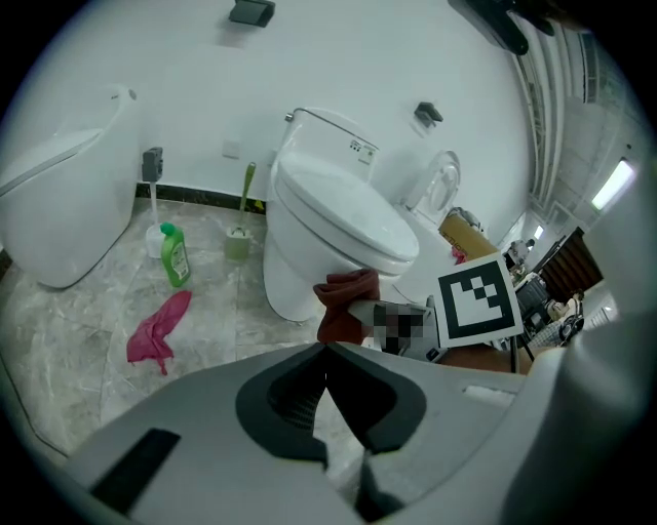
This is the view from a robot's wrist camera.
true distance the spot at (458, 255) to the spot at (316, 316): 30.0 in
farther from camera (the spot at (377, 275) vs the spot at (226, 334)): the spot at (226, 334)
depth to the spot at (186, 224): 23.8 in
viewer distance to the spot at (392, 200): 44.7 in
range the spot at (377, 275) to the spot at (226, 334): 18.0 in
the spot at (292, 323) observed depth: 20.4 in
depth to the spot at (316, 316): 23.0 in
